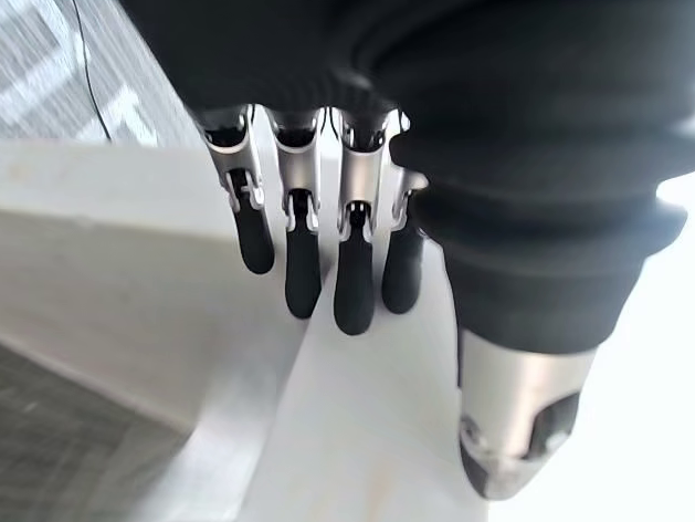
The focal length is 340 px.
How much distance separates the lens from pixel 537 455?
2.63 inches

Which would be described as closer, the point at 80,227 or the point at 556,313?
the point at 556,313

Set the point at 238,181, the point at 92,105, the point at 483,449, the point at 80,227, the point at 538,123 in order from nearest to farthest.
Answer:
the point at 538,123, the point at 483,449, the point at 238,181, the point at 80,227, the point at 92,105

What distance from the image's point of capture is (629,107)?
45 mm

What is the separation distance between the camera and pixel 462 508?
8.2cm

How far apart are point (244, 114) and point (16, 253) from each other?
0.558ft

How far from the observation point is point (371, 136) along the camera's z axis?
10.9 centimetres

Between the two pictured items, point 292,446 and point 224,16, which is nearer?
point 224,16

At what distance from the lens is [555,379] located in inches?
2.36

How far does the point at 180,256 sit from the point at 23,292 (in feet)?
0.446

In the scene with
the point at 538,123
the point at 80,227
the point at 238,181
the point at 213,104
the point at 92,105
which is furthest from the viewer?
the point at 92,105

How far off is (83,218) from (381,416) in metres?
0.151

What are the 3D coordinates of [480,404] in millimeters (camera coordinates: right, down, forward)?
(27, 30, 69)

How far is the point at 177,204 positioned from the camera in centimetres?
14.8

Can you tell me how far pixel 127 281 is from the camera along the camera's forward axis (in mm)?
175

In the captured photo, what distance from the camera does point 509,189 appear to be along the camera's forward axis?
0.050 meters

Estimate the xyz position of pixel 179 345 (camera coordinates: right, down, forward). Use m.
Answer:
(-0.095, 0.048, 0.194)

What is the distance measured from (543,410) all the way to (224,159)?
0.114 metres

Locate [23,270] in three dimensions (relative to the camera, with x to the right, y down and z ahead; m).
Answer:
(-0.180, 0.006, 0.195)

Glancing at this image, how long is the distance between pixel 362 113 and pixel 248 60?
0.033 meters

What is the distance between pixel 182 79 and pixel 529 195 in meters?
0.083

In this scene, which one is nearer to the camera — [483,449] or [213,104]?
[483,449]

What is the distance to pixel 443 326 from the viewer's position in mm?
105
